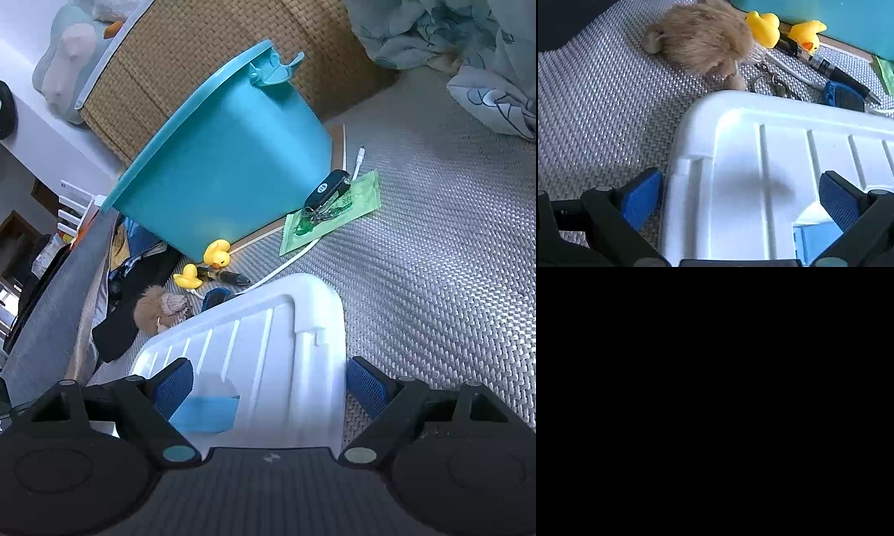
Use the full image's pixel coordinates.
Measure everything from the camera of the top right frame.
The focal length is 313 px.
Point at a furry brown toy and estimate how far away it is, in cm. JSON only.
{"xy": [705, 41], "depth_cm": 19.5}
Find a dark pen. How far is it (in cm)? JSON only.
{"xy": [833, 70], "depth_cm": 26.5}
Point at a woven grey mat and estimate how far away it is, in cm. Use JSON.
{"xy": [538, 120], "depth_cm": 15.4}
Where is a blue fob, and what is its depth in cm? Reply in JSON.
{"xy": [842, 95], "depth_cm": 24.3}
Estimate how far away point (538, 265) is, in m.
0.051
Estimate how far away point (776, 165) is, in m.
0.175
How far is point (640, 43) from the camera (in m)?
0.224
